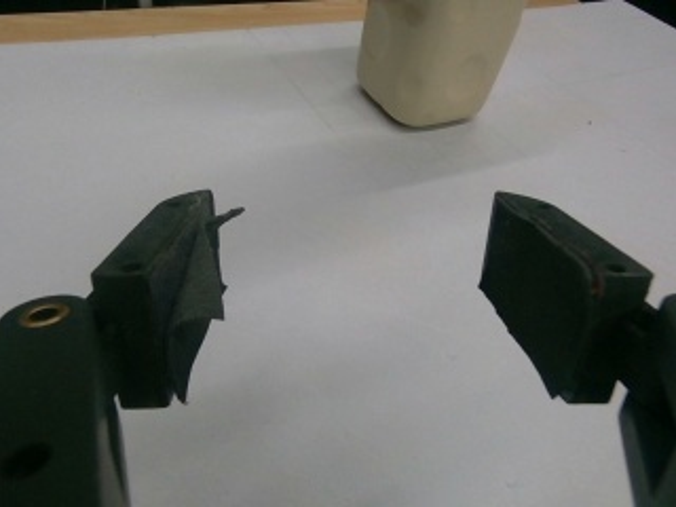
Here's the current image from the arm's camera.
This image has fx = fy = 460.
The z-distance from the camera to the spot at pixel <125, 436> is 6.4 inches.
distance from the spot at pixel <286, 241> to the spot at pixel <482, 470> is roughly 5.4 inches
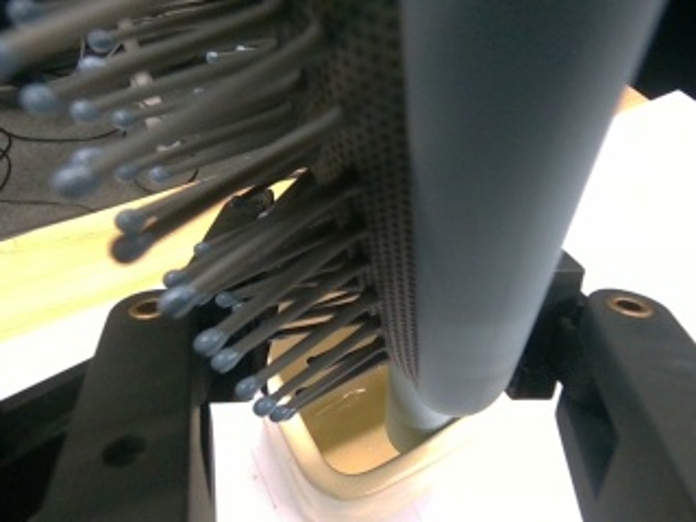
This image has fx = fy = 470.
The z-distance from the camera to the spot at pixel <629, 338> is 2.8 inches.
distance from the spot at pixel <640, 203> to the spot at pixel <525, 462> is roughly 9.3 inches
